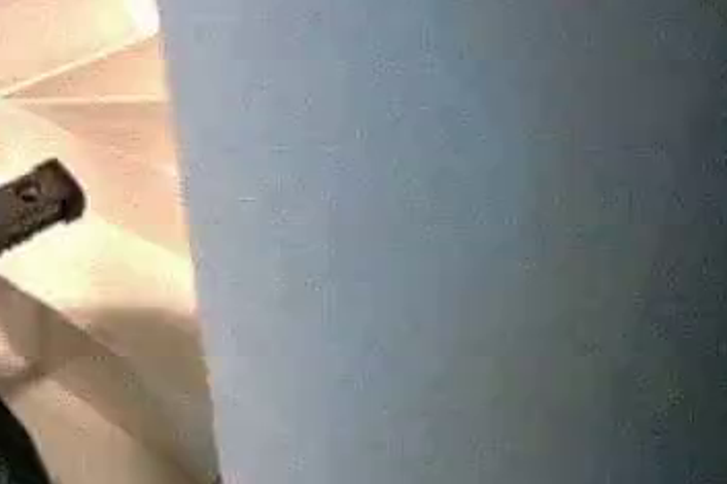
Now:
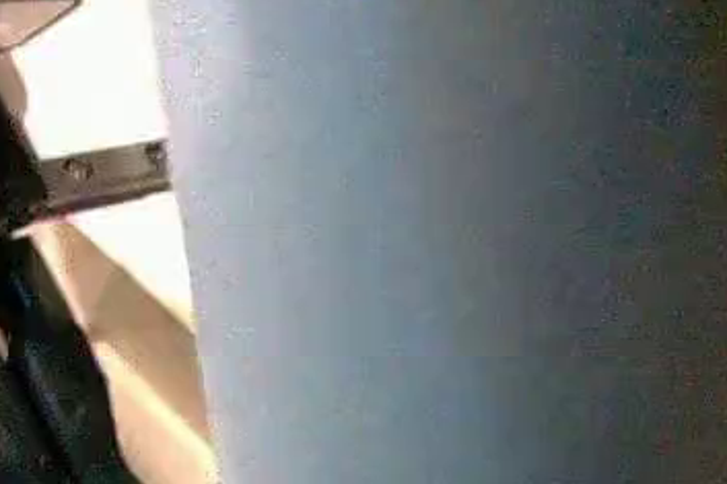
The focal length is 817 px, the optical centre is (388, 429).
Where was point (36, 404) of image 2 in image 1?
out of view
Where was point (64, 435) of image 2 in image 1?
out of view
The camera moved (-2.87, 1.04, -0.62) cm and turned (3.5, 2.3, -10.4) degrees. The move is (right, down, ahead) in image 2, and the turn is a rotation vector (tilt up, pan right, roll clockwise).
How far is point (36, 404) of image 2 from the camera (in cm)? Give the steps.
Same point in image 1: out of view, so can't triangulate
Estimated depth ≈ 21.3 cm
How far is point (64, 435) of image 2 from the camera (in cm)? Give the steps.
Same point in image 1: out of view, so can't triangulate
Estimated depth ≈ 21.1 cm
